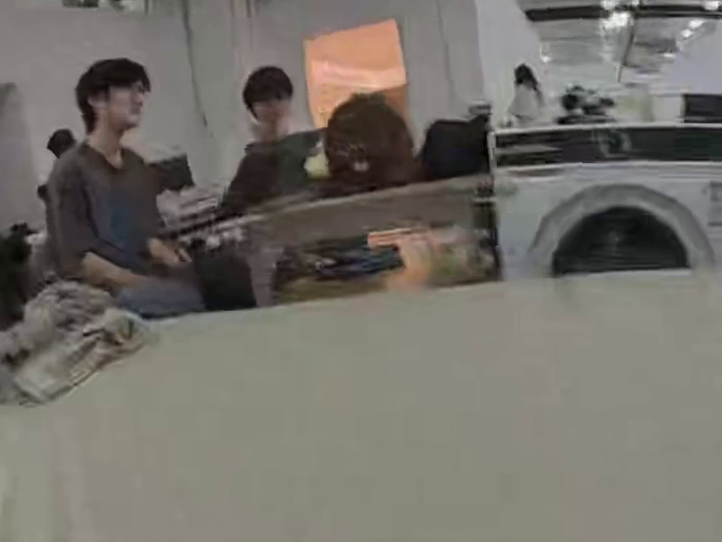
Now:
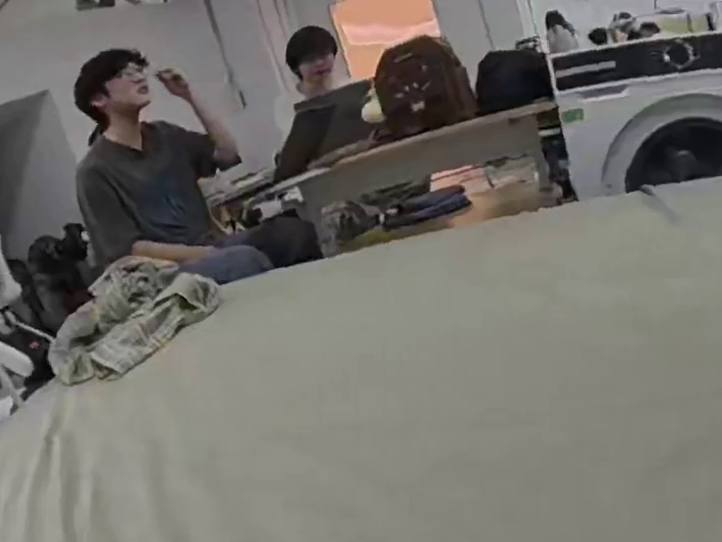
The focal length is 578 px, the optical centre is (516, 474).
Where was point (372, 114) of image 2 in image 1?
[316, 168]
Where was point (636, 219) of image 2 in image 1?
[554, 306]
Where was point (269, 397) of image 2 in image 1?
[176, 452]
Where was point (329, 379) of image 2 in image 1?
[234, 442]
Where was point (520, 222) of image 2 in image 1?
[441, 297]
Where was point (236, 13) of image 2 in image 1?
[212, 34]
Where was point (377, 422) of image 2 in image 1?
[271, 494]
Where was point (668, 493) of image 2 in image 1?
out of view
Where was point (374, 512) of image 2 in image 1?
out of view
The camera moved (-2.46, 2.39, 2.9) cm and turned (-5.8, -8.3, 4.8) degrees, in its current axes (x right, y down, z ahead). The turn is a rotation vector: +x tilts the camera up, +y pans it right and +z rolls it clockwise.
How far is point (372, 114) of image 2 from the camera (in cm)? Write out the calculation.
In image 1: (316, 168)
Lens distortion: too large to triangulate
Depth by eye ≈ 126.7 cm
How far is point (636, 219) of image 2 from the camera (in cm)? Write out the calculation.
In image 1: (554, 306)
Lens distortion: too large to triangulate
Depth by eye ≈ 72.9 cm
